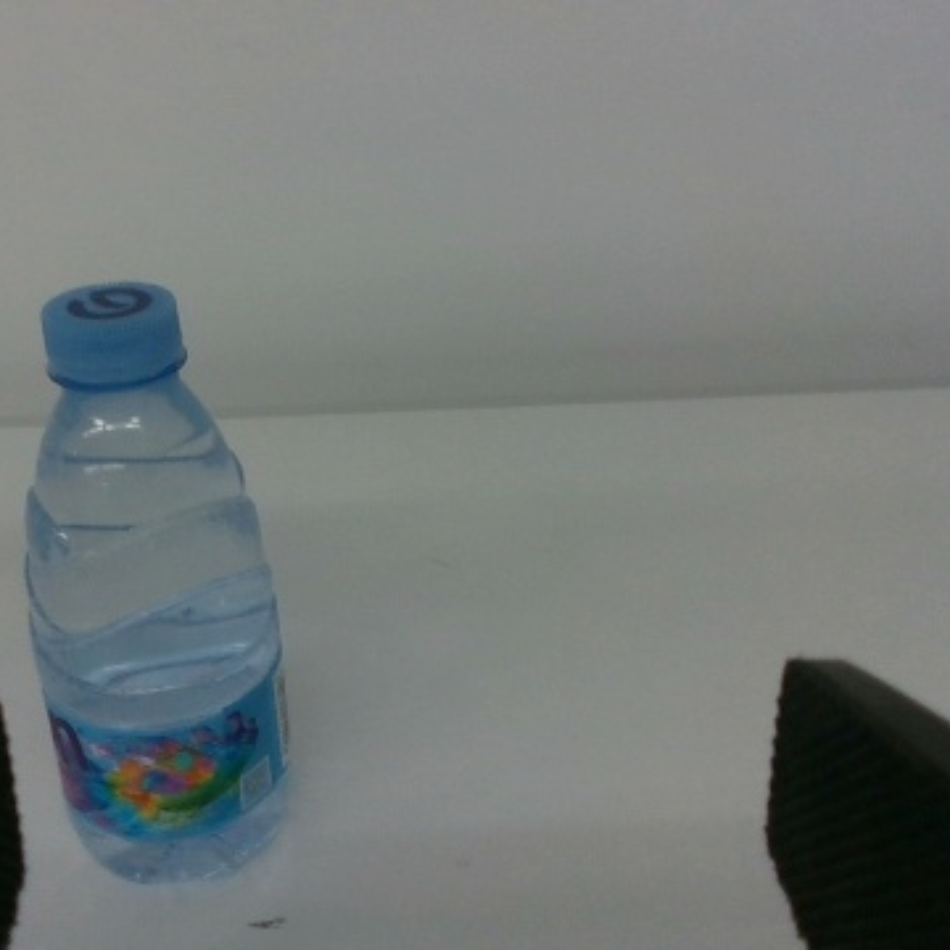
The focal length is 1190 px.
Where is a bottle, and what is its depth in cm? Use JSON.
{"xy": [149, 595], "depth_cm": 28.9}
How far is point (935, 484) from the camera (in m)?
0.510
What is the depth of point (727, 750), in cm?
37.0
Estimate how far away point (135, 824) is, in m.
0.313
